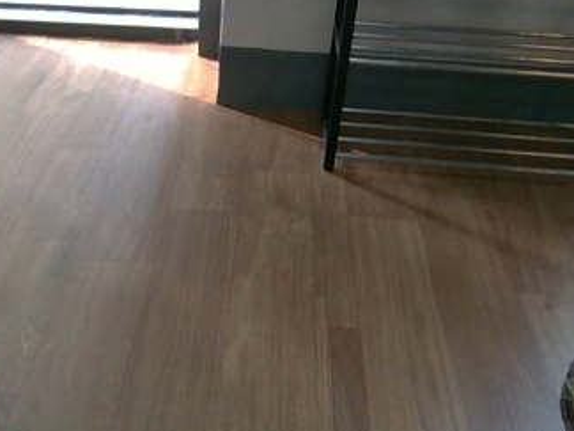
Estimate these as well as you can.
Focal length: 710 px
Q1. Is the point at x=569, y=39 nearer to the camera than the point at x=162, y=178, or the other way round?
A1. the point at x=162, y=178

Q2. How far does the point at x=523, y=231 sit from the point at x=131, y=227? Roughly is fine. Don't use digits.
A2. fifty-seven centimetres

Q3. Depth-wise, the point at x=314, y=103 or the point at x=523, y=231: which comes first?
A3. the point at x=523, y=231

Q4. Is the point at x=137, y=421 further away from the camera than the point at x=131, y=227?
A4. no

